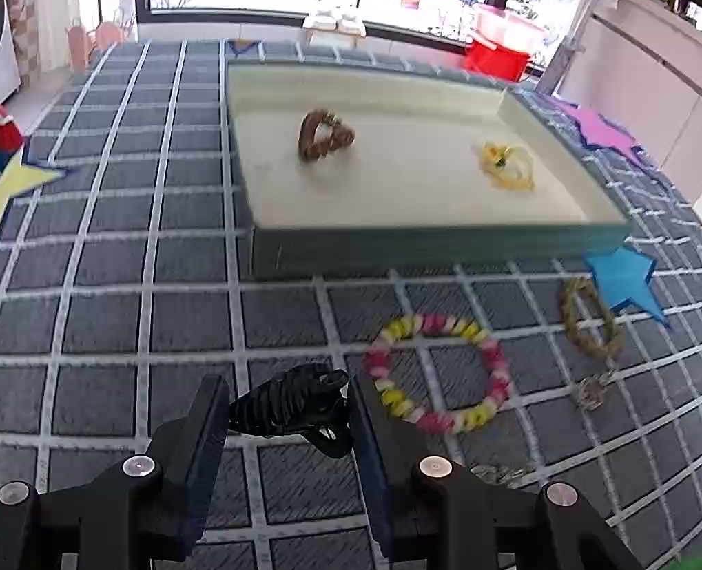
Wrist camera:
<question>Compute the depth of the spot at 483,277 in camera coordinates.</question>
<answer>0.247 meters</answer>
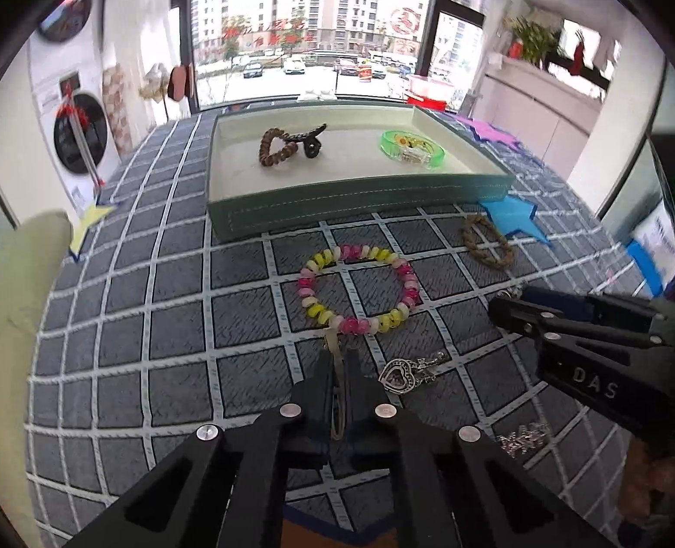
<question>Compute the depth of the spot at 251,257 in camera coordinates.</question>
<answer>0.170 meters</answer>
